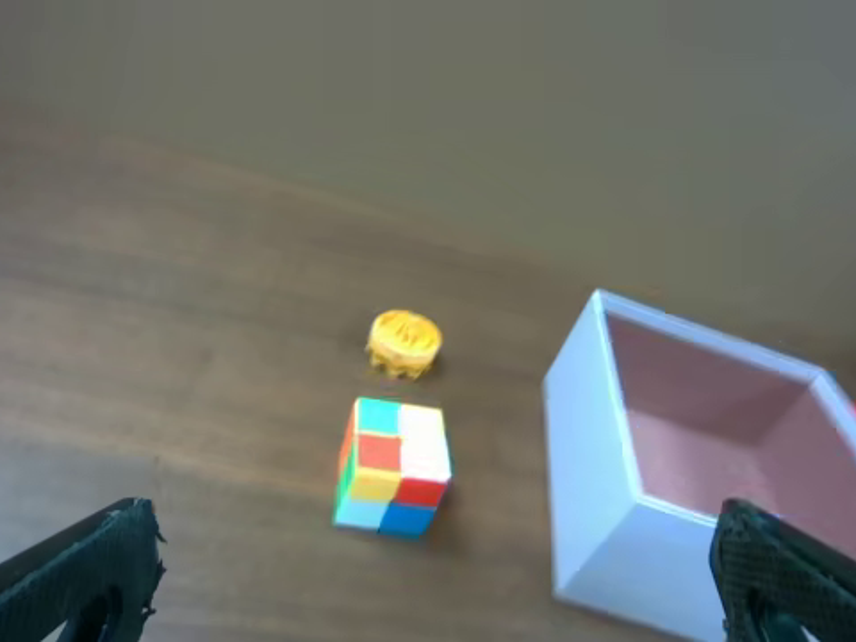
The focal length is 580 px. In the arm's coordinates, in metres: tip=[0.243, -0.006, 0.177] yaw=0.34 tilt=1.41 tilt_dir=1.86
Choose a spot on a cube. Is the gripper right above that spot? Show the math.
Cube: at (395, 468)
Going straight down, the gripper lands: below the image
Gap right in the image ≈ 0.025 m
Gap up in the image ≈ 0.136 m
Image right, in the arm's axes = (cos(yaw), sin(yaw)) = (cos(0.34), sin(0.34)) = (0.943, 0.333)
Image up, in the arm's axes = (-sin(yaw), cos(yaw)) = (-0.333, 0.943)
Move = gap right * image right + gap up * image up = 0.025 * (0.943, 0.333) + 0.136 * (-0.333, 0.943) = (-0.022, 0.137) m
New position = tip + move = (0.243, -0.006) + (-0.022, 0.137) = (0.221, 0.131) m
Distance to move = sqrt((-0.022)^2 + 0.137^2) = 0.139 m
Lined up (within 0.02 m)? 0.139 >= 0.02, so no
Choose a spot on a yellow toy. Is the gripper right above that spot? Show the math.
Yellow toy: at (403, 343)
Going straight down, the gripper lands: below the image
Gap right in the image ≈ 0.029 m
Gap up in the image ≈ 0.271 m
Image right, in the arm's axes = (cos(yaw), sin(yaw)) = (cos(0.34), sin(0.34)) = (0.943, 0.333)
Image up, in the arm's axes = (-sin(yaw), cos(yaw)) = (-0.333, 0.943)
Move = gap right * image right + gap up * image up = 0.029 * (0.943, 0.333) + 0.271 * (-0.333, 0.943) = (-0.063, 0.265) m
New position = tip + move = (0.243, -0.006) + (-0.063, 0.265) = (0.180, 0.259) m
Distance to move = sqrt((-0.063)^2 + 0.265^2) = 0.272 m
Lined up (within 0.02 m)? 0.272 >= 0.02, so no
